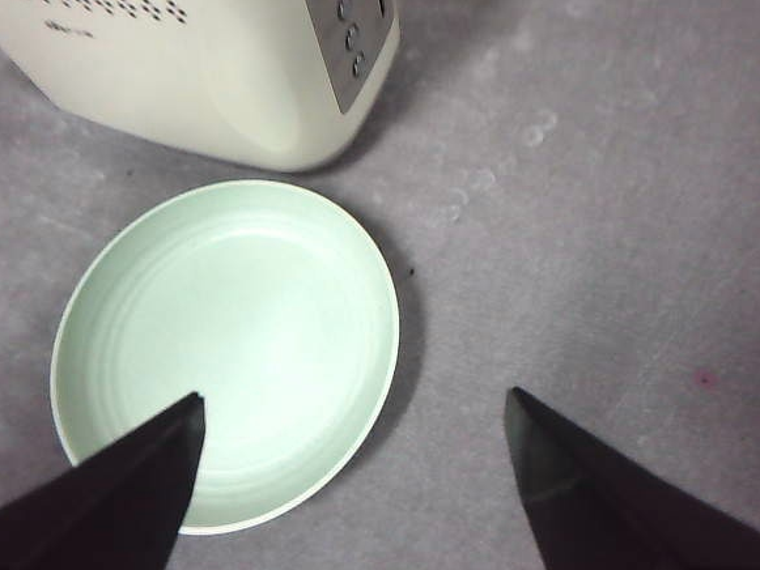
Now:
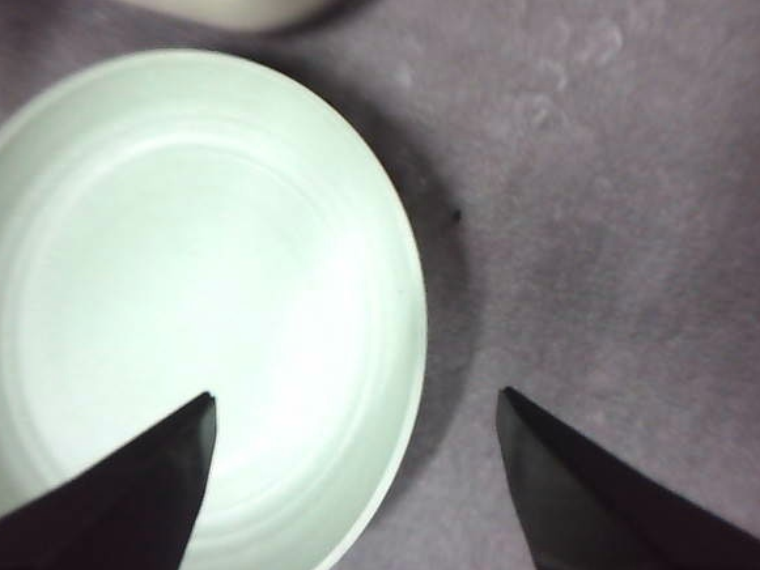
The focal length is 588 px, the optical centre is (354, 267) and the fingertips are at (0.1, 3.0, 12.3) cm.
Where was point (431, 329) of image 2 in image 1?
[401, 332]
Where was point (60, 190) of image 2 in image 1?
[157, 266]
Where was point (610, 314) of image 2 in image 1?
[502, 319]
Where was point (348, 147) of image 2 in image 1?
[349, 227]
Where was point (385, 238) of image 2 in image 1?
[371, 279]
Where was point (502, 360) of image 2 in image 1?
[443, 350]
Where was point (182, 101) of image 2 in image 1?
[244, 208]
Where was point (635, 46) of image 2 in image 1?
[502, 180]
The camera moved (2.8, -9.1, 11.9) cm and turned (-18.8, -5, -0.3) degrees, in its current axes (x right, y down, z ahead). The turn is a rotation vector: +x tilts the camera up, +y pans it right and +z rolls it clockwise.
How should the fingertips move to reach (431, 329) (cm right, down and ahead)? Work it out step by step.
In image 1: (401, 332)
Lens distortion: small
Without the rotation = (401, 332) rotated by (18.8, 5, 0.3) degrees = (455, 137)
Disparity in y = 137 − 329 = -192 px
Pixels from centre = 137 − 267 = -130 px
Depth = (focal length × move down − pixels from centre × move ahead) ÷ disparity = (588 × (-9.1) − (-130) × 11.9) ÷ (-192) = (-5350.8 − (-1547)) ÷ (-192) = -3803.8 ÷ (-192) = 19.8 cm
Right of the camera = (x − centre x) × depth ÷ focal length = (431 − 354) × 19.8 ÷ 588 = 2.6 cm
Down from the camera = (y − centre y) × depth ÷ focal length = (329 − 267) × 19.8 ÷ 588 = 2.1 cm
Offset = (right, down, depth) − fingertips = (2.6, 2.1, 19.8) − (0.1, 3.0, 12.3) = (2.5, -0.9, 7.5) cm
Between the fingers? no
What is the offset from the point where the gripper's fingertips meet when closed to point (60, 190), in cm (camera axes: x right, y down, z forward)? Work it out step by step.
In image 1: (157, 266)
Lens distortion: small
Without the rotation = (157, 266) rotated by (18.8, 5, 0.3) degrees = (204, 67)
Disparity in x = 204 − 60 = 144 px
Pixels from centre = 204 − 354 = -150 px
Depth = (focal length × move right − pixels from centre × move ahead) ÷ disparity = (588 × 2.8 − (-150) × 11.9) ÷ 144 = (1646.4 − (-1785)) ÷ 144 = 3431.4 ÷ 144 = 23.8 cm
Right of the camera = (x − centre x) × depth ÷ focal length = (60 − 354) × 23.8 ÷ 588 = -11.9 cm
Down from the camera = (y − centre y) × depth ÷ focal length = (190 − 267) × 23.8 ÷ 588 = -3.1 cm
Offset = (right, down, depth) − fingertips = (-11.9, -3.1, 23.8) − (0.1, 3.0, 12.3) = (-12.0, -6.1, 11.5) cm
Between the fingers? no
